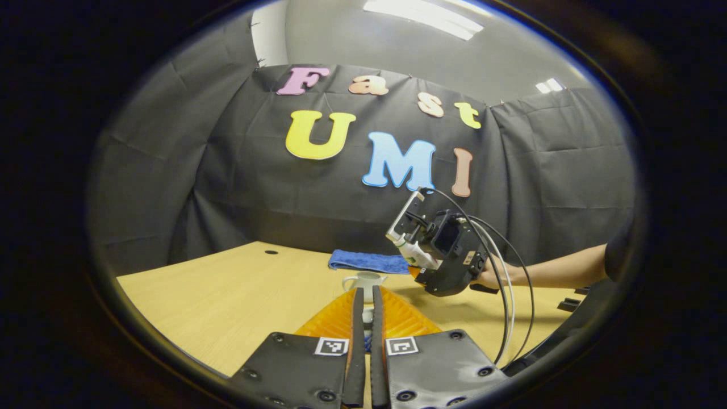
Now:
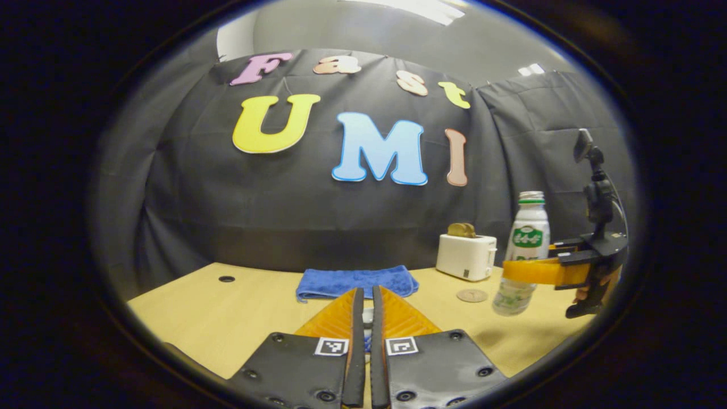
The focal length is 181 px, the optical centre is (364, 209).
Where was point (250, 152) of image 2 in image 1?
[301, 157]
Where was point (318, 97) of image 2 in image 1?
[354, 117]
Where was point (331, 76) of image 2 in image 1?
[364, 97]
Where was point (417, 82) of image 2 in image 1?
[435, 104]
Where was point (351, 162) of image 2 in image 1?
[377, 172]
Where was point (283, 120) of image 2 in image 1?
[326, 134]
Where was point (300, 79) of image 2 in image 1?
[338, 97]
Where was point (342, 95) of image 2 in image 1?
[373, 115]
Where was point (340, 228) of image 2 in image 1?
[365, 220]
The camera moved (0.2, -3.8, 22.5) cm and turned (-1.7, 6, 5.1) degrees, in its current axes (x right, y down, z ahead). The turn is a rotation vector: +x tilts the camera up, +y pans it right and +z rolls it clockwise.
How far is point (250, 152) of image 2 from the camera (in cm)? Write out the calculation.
Same point in image 1: (301, 157)
Lens distortion: too large to triangulate
Depth ≈ 57.1 cm
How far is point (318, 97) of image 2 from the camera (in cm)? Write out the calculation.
Same point in image 1: (354, 117)
Lens distortion: too large to triangulate
Depth ≈ 67.2 cm
